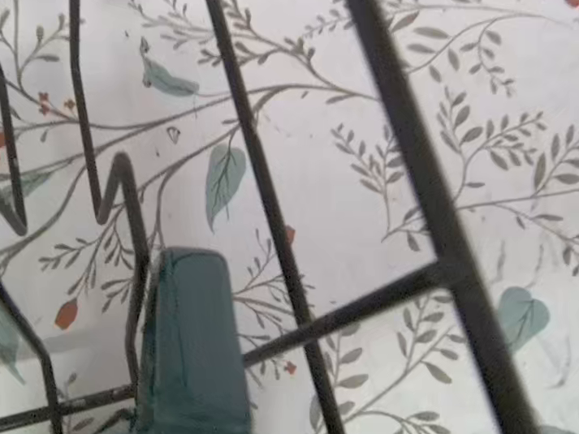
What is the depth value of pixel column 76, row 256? I'd say 184 mm.
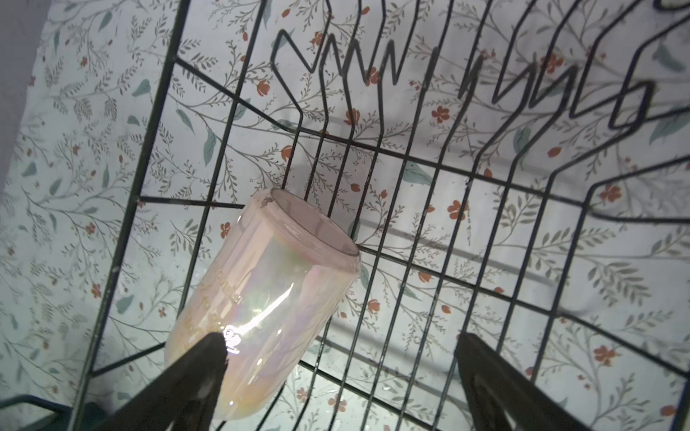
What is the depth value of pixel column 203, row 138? I'd say 279 mm.
